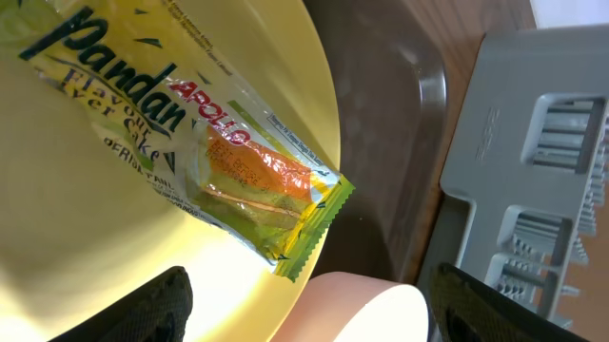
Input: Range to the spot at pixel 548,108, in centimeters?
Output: 25.2 cm
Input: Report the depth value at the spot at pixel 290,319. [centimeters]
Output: 14.9 cm
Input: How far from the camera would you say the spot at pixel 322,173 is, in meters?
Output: 0.132 m
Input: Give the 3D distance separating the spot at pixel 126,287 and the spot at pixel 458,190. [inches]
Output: 10.2 in
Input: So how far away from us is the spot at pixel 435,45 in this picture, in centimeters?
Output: 23.0 cm
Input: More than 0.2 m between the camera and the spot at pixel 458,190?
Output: Yes
